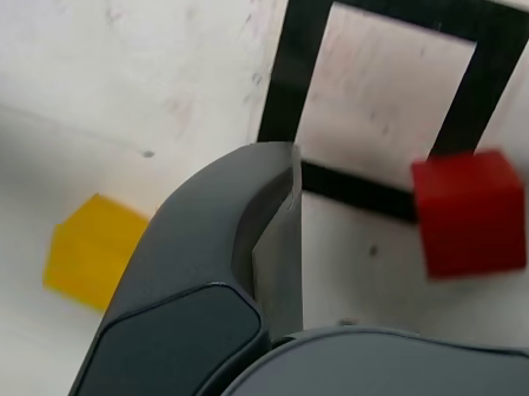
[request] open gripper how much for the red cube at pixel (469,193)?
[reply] 38 millimetres
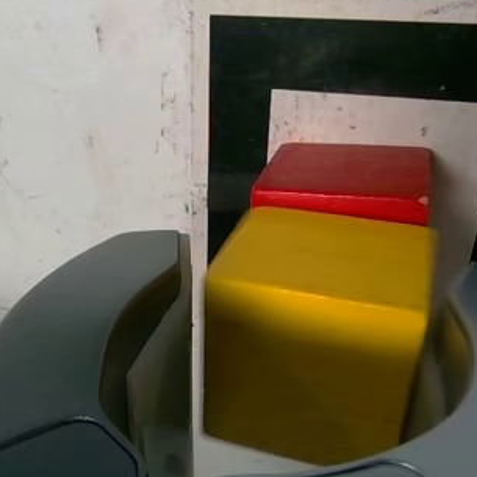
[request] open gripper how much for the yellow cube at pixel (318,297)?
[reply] 38 millimetres
